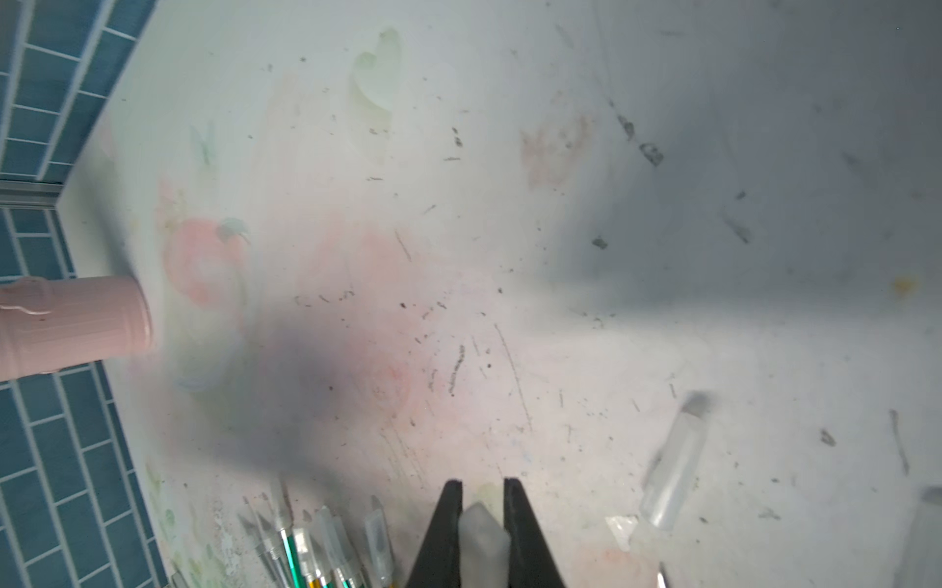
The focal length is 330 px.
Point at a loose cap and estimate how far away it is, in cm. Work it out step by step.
Location: (674, 468)
Endpoints: (650, 523), (699, 417)
Apparent size = sqrt((699 - 650)**2 + (523 - 417)**2) = 117 px
Physical size ~ 4.9 cm
Distance = focal length * physical size / apparent size = 330 * 4.9 / 117 = 13.8 cm
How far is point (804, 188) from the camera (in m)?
0.10
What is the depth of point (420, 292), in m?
0.18
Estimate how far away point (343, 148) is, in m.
0.19
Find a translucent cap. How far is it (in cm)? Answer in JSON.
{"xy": [482, 540], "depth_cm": 7.4}
